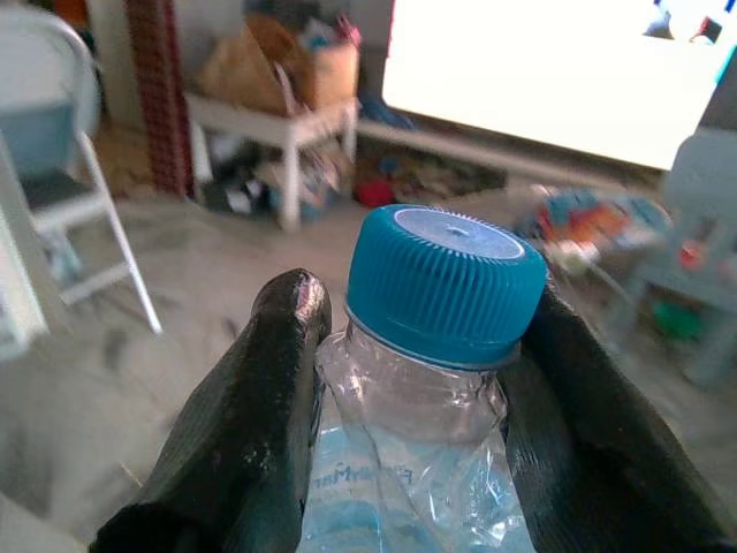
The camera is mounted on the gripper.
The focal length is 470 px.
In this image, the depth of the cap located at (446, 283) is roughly 62 mm.
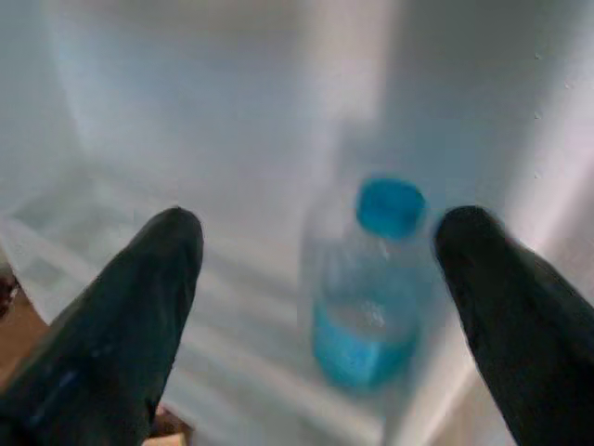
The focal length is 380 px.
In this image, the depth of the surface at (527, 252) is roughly 78 mm.
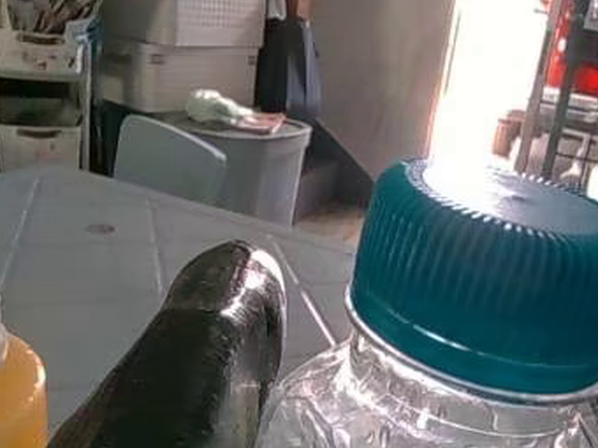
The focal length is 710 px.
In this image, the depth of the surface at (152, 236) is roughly 638 mm.
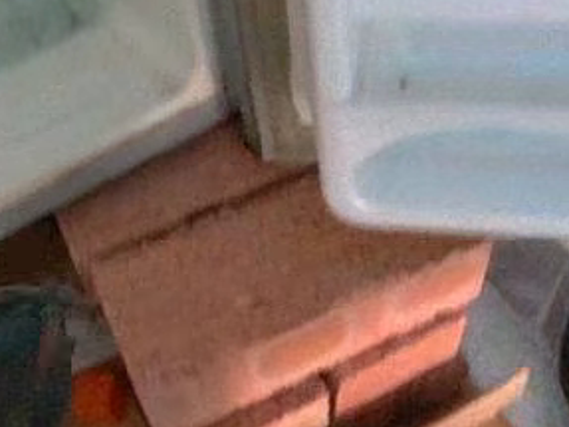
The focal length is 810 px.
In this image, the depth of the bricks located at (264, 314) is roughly 386 mm.
